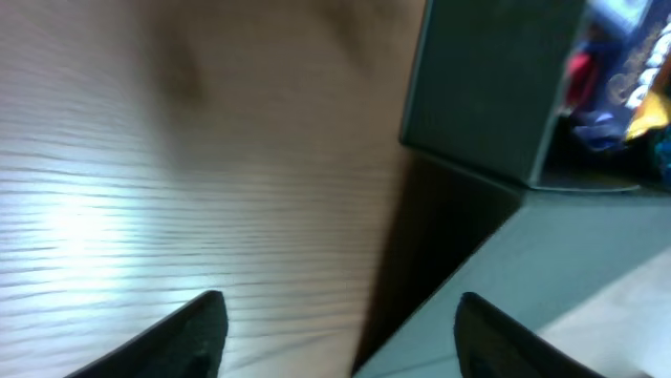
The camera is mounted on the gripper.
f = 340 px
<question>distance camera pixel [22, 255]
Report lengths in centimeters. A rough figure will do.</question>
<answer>12 cm.</answer>
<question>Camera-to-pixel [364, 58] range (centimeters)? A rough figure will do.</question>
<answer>16 cm.</answer>
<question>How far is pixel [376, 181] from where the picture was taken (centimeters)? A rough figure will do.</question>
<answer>18 cm.</answer>
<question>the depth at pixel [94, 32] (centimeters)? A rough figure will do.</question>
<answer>11 cm.</answer>
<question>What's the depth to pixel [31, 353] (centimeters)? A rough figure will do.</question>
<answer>14 cm.</answer>
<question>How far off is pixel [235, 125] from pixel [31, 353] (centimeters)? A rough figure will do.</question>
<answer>12 cm.</answer>
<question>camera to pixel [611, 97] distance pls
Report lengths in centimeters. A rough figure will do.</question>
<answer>15 cm.</answer>
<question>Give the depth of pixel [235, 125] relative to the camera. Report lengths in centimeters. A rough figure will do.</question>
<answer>14 cm.</answer>
